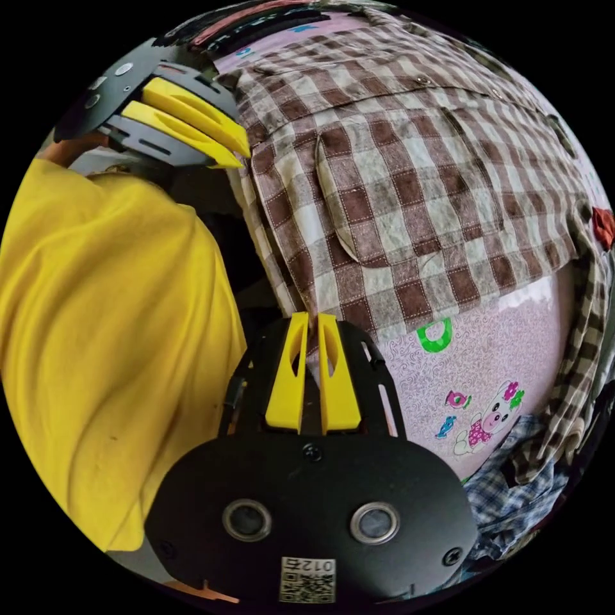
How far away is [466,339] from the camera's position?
0.148 meters

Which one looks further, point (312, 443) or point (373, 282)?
point (373, 282)

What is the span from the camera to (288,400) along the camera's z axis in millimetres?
65

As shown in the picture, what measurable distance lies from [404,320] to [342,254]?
3.60 inches

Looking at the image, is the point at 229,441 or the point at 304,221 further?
the point at 304,221

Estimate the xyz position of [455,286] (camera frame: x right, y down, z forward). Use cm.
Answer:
(14.8, -2.7, 14.1)

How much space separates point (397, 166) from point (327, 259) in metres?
0.126

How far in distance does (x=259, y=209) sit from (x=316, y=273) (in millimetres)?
108

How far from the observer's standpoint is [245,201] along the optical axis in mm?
194

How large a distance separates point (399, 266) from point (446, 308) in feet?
0.214

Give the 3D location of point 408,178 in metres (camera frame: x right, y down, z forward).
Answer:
(0.101, -0.134, 0.131)

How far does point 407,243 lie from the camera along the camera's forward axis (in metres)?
0.151

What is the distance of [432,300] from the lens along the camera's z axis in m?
0.152

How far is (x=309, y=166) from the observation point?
151mm

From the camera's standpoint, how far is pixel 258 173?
6.64 inches

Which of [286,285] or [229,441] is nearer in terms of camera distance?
[229,441]

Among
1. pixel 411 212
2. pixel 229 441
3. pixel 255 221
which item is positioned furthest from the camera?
pixel 255 221

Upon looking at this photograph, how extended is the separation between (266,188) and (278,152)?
0.153 ft

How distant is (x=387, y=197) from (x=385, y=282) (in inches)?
3.36

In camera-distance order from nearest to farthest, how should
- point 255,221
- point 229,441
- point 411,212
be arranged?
1. point 229,441
2. point 411,212
3. point 255,221

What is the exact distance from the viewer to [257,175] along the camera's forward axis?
6.68 inches

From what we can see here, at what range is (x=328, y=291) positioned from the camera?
17.9 cm

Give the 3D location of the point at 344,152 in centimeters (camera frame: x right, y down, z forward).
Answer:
(3.8, -16.4, 13.8)
